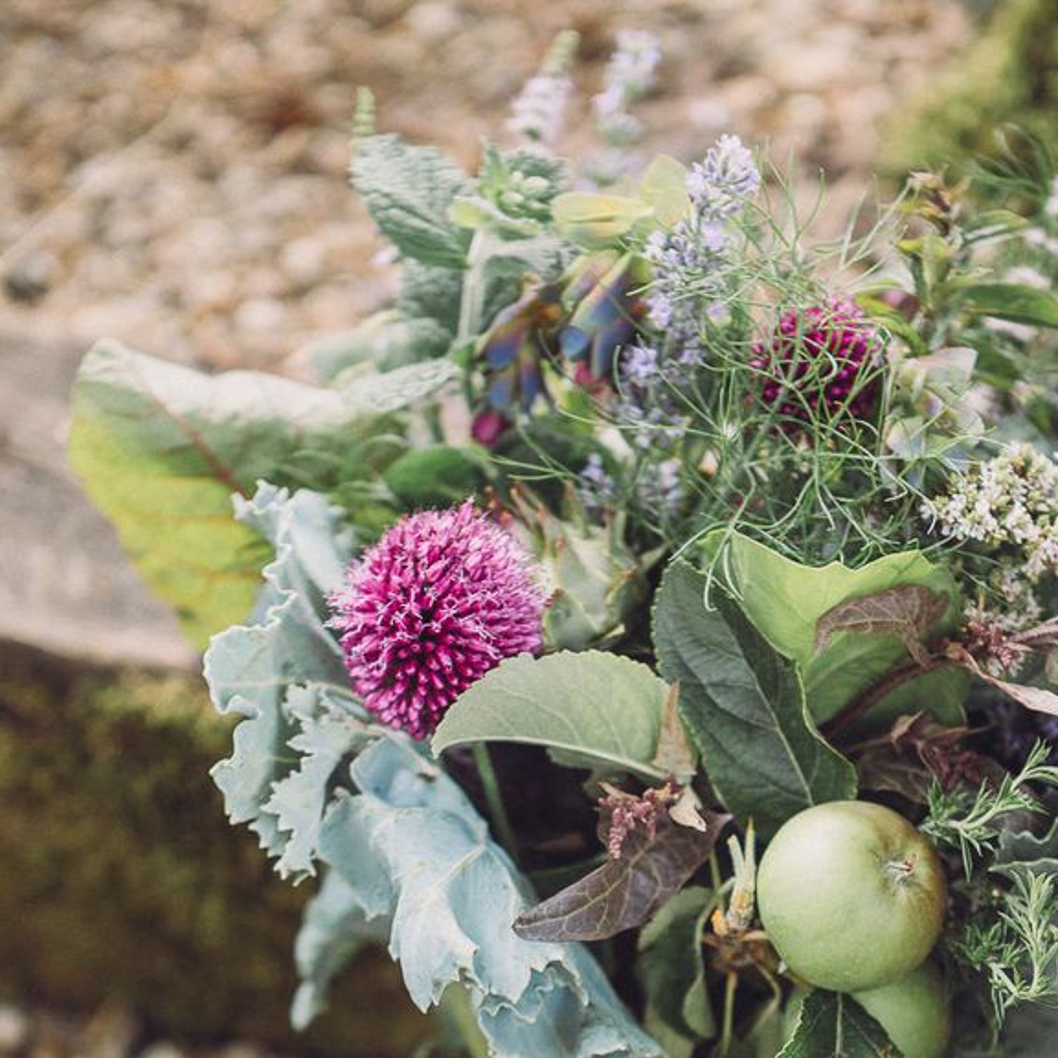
width of the green apple at pixel [851, 895] in scene	0.045 m
the curly blue-green cabbage leaf at pixel [410, 860] distance from the lavender sprig at pixel [693, 269]	0.160 m
the purple allium flower at pixel [434, 614] grasp width	0.054 m
the lavender sprig at pixel [693, 269] grasp width	0.022 m
range to the green apple at pixel [851, 895]	0.498 m
